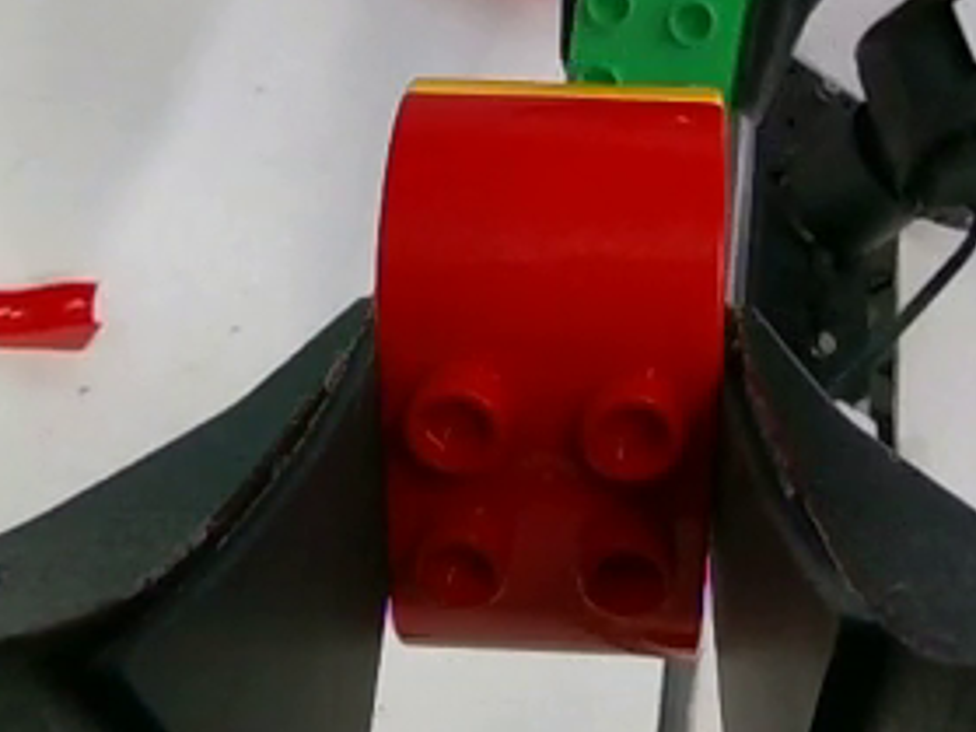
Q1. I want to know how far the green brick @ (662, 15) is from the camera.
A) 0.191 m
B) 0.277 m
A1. B) 0.277 m

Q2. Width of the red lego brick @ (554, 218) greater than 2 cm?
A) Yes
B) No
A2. A) Yes

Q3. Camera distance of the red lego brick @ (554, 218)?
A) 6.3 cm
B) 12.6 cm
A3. B) 12.6 cm

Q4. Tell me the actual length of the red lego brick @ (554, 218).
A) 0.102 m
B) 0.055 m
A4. B) 0.055 m

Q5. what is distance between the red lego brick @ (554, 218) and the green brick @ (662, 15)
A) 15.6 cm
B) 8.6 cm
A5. A) 15.6 cm

